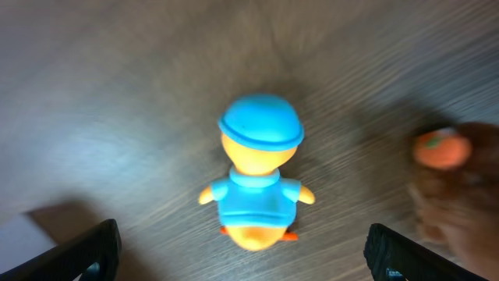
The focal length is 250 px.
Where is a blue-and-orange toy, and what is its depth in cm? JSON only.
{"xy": [257, 196], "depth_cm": 16.1}
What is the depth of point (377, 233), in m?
0.087
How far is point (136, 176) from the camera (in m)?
0.213
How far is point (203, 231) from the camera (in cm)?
21.7
